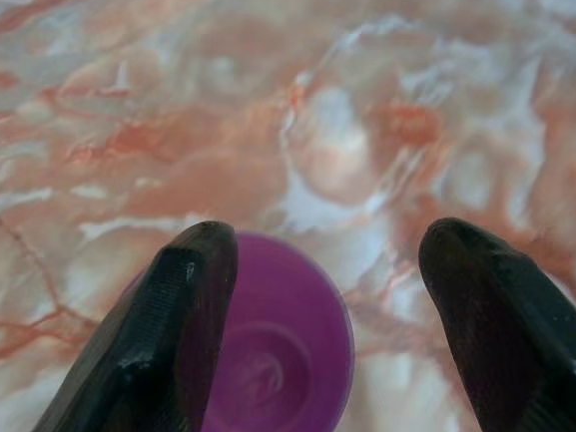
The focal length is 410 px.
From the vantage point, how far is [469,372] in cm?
7.9

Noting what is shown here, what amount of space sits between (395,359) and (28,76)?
331 mm

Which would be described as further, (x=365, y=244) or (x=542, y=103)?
(x=542, y=103)

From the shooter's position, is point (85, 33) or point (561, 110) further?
point (85, 33)

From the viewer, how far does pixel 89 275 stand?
0.226 metres

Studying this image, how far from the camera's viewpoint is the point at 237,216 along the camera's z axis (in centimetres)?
24.0

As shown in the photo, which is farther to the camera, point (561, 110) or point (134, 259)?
point (561, 110)

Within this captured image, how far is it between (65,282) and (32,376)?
48 mm

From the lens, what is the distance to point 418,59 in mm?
303

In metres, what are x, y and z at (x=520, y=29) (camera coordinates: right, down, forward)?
(0.188, -0.151, 0.318)

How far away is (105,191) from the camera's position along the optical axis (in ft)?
0.838

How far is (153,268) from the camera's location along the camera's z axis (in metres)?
0.070

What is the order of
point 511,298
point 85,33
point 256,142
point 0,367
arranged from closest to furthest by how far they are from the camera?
point 511,298 < point 0,367 < point 256,142 < point 85,33

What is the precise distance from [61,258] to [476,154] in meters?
0.258

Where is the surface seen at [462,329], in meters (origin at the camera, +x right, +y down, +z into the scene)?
(0.034, 0.022, 0.078)

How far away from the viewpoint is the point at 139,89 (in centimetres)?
30.1

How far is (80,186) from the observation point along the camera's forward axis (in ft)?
0.847

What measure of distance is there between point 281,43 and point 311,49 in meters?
0.026

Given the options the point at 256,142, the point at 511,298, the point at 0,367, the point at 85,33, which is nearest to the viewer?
the point at 511,298

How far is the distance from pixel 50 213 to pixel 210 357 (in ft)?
0.711

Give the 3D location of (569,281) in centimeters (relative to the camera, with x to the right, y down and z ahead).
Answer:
(14.9, 3.5, 21.0)

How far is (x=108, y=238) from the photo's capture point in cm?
23.7

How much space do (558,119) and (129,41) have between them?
12.97 inches
